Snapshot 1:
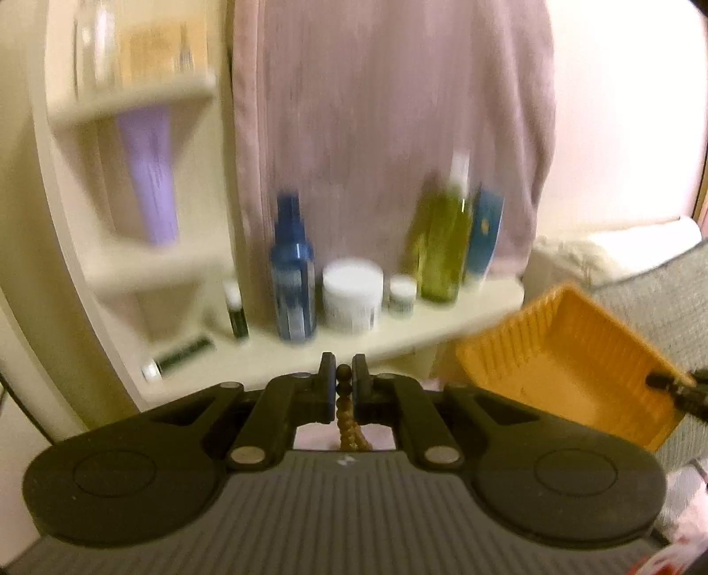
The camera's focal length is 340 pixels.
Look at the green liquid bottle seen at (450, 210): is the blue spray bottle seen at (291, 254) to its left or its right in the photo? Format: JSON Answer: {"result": "left"}
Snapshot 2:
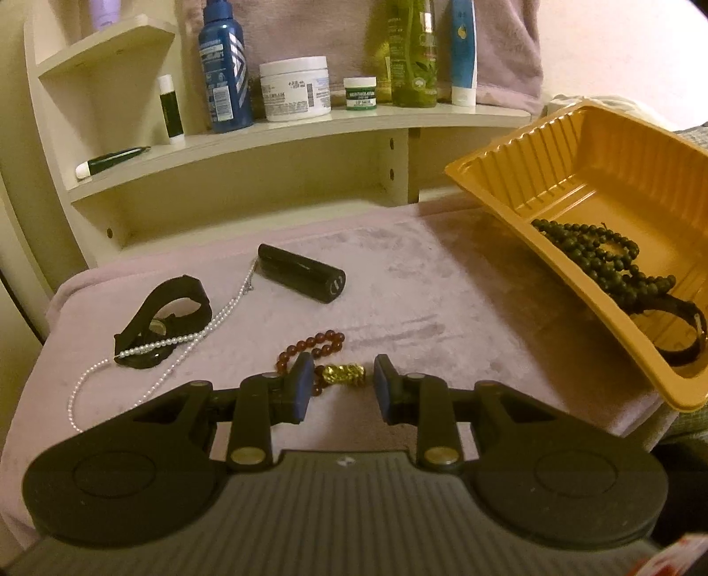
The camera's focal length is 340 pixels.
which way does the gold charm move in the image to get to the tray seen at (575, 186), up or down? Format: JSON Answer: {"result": "up"}
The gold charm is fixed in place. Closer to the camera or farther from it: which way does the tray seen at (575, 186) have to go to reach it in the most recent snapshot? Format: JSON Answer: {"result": "closer"}
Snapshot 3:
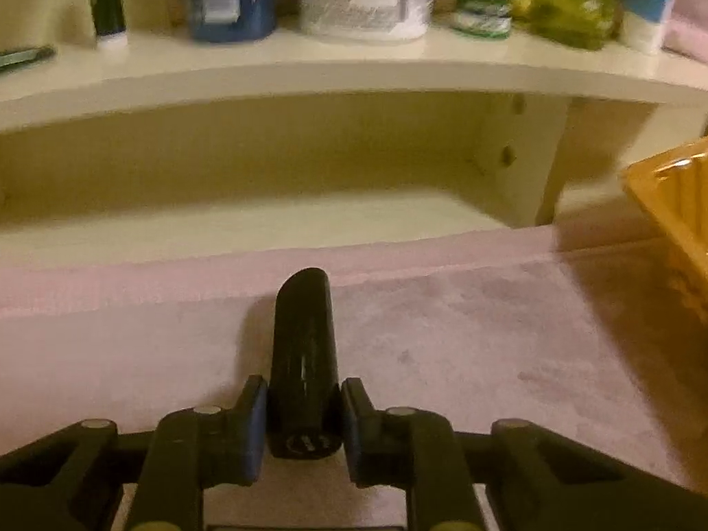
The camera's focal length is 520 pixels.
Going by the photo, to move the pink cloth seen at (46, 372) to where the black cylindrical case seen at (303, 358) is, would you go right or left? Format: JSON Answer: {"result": "right"}
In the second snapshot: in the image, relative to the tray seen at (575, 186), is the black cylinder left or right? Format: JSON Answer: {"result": "left"}
